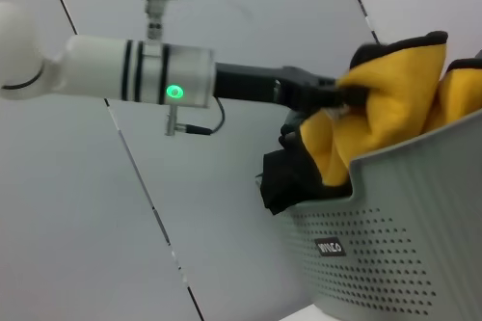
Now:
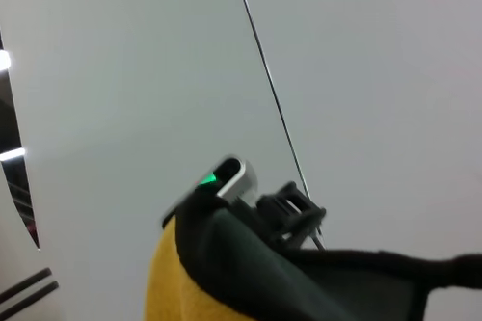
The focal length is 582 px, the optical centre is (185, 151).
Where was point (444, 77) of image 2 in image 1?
out of view
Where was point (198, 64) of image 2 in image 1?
out of view
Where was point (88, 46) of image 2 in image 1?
out of view
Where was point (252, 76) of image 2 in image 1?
out of view
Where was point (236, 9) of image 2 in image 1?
out of view
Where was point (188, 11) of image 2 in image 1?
out of view
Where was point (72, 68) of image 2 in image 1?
out of view
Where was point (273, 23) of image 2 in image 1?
out of view
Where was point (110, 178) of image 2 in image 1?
out of view
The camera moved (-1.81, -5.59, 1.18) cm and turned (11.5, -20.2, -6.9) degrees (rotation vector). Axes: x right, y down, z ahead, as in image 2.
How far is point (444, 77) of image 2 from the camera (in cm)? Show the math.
Same point in image 1: out of view, so can't triangulate
Depth ≈ 81.1 cm
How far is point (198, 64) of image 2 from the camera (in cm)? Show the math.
Same point in image 1: out of view, so can't triangulate
Depth ≈ 89.0 cm
